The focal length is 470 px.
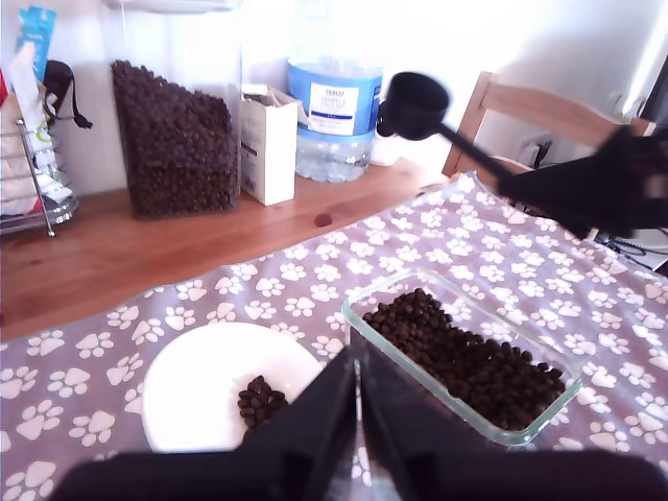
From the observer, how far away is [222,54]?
0.658m

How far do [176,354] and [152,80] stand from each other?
403mm

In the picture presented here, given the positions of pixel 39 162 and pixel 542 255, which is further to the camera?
pixel 542 255

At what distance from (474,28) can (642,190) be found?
94.0cm

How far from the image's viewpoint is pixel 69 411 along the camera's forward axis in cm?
36.9

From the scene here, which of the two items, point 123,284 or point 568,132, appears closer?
point 123,284

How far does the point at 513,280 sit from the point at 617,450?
240mm

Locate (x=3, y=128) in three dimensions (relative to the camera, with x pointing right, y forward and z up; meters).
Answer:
(-0.350, 0.490, 0.132)

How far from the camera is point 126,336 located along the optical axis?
1.451 ft

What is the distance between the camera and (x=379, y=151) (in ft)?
2.829

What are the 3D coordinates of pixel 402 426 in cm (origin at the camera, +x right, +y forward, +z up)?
(1.1, 8.6, -3.1)

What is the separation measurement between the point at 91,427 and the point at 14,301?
0.194 m

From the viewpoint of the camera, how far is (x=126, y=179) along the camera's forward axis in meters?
0.598

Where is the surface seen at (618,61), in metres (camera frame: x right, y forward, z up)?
(0.950, 1.623, 0.668)

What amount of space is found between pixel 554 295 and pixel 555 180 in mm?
330

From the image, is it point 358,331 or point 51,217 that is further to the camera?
point 51,217

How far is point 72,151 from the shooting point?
2.017ft

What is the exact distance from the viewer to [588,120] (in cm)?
75.6

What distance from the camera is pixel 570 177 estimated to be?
27.9 centimetres

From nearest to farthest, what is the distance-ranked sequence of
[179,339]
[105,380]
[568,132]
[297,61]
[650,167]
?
[650,167]
[179,339]
[105,380]
[297,61]
[568,132]

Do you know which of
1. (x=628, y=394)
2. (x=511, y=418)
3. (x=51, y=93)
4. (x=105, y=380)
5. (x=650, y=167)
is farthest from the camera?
(x=51, y=93)

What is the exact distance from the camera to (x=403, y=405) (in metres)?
0.094

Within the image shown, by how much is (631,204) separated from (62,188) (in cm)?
60.0
